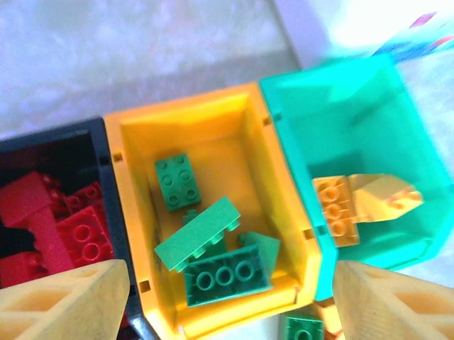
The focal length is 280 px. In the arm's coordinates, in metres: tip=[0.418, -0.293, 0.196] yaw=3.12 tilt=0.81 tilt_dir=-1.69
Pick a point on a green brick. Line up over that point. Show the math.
Green brick: pixel (232, 274)
Spot straight below the gripper: (213, 255)
Gap right in the image ~ 0.014 m
Gap up in the image ~ -0.014 m
Image right, in the arm's axes = (cos(yaw), sin(yaw)) = (cos(3.12), sin(3.12)) = (-1.000, 0.022)
Image up, in the arm's axes = (-sin(yaw), cos(yaw)) = (-0.022, -1.000)
Move = gap right * image right + gap up * image up = 0.014 * (-1.000, 0.022) + (-0.014) * (-0.022, -1.000) = (-0.014, 0.014) m
Target = tip + move = (0.418, -0.293) + (-0.014, 0.014) = (0.404, -0.279) m
Distance to move = sqrt((-0.014)**2 + 0.014**2) = 0.01980 m
Lined up to begin with (within 0.02 m)? 0.01980 < 0.02, so yes
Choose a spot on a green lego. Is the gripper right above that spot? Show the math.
Green lego: pixel (174, 170)
Spot straight below the gripper: (213, 255)
Gap right in the image ~ -0.037 m
Gap up in the image ~ 0.074 m
Image right, in the arm's axes = (cos(yaw), sin(yaw)) = (cos(3.12), sin(3.12)) = (-1.000, 0.022)
Image up, in the arm's axes = (-sin(yaw), cos(yaw)) = (-0.022, -1.000)
Move = gap right * image right + gap up * image up = -0.037 * (-1.000, 0.022) + 0.074 * (-0.022, -1.000) = (0.035, -0.075) m
Target = tip + move = (0.418, -0.293) + (0.035, -0.075) = (0.453, -0.368) m
Distance to move = sqrt(0.035**2 + (-0.075)**2) = 0.083 m
Lined up (within 0.02 m)? 0.083 >= 0.02, so no
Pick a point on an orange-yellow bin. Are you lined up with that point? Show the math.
Orange-yellow bin: pixel (223, 127)
Spot straight below the gripper: (213, 255)
Gap right in the image ~ 0.007 m
Gap up in the image ~ 0.115 m
Image right, in the arm's axes = (cos(yaw), sin(yaw)) = (cos(3.12), sin(3.12)) = (-1.000, 0.022)
Image up, in the arm's axes = (-sin(yaw), cos(yaw)) = (-0.022, -1.000)
Move = gap right * image right + gap up * image up = 0.007 * (-1.000, 0.022) + 0.115 * (-0.022, -1.000) = (-0.010, -0.115) m
Target = tip + move = (0.418, -0.293) + (-0.010, -0.115) = (0.408, -0.408) m
Distance to move = sqrt((-0.010)**2 + (-0.115)**2) = 0.115 m
Lined up (within 0.02 m)? 0.115 >= 0.02, so no
